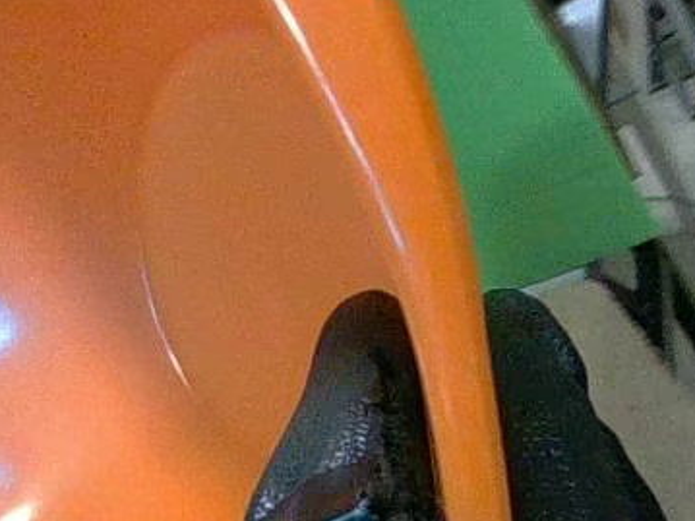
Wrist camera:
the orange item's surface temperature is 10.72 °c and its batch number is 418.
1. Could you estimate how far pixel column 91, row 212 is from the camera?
16.9 centimetres
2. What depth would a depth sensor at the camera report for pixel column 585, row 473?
6.3 centimetres
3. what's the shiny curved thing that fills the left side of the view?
an orange bowl or dish
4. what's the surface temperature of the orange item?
the orange item's surface temperature is 10.72 °c.
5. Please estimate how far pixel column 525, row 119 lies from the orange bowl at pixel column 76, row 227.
19.5 centimetres
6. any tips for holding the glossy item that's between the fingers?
pinch it firmly by the rim and keep it level so it doesn't slip or tip.
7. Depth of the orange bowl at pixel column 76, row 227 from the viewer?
17.2 centimetres
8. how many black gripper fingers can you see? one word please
two
